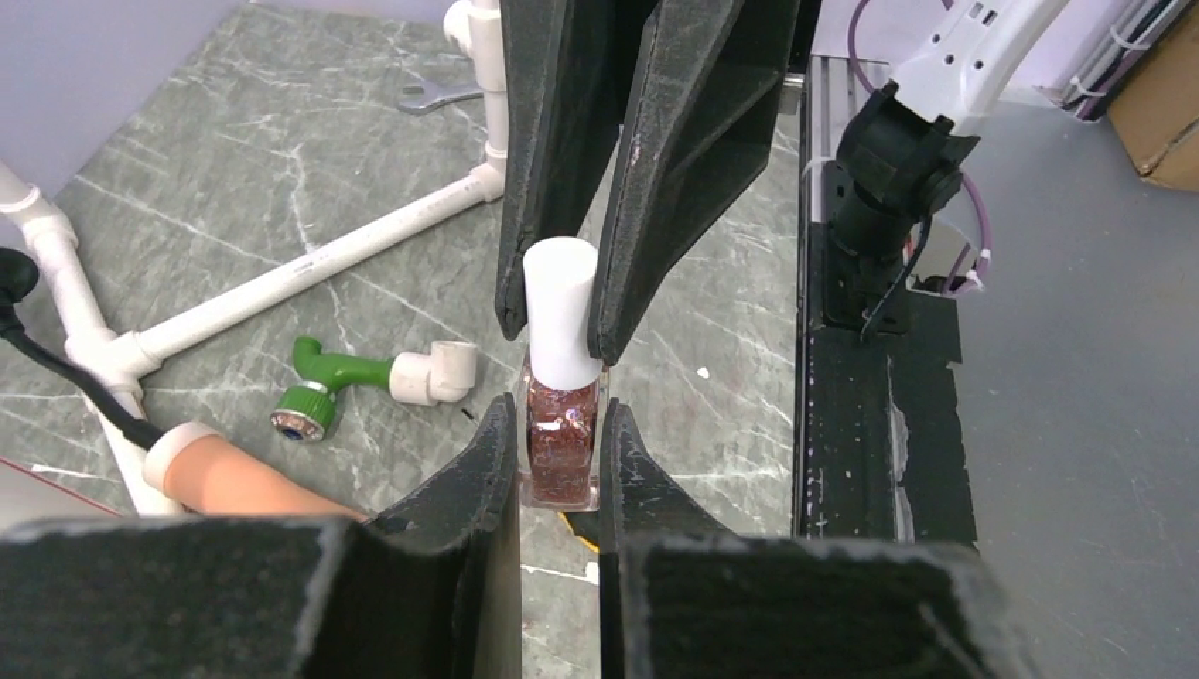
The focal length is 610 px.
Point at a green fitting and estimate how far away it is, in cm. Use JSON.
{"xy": [331, 371], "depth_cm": 45.8}
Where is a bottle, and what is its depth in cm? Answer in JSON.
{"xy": [563, 381], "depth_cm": 12.9}
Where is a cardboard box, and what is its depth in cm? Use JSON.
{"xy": [1155, 106], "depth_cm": 60.4}
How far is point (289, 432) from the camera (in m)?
0.434
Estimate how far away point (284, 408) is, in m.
0.425
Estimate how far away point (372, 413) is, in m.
0.464
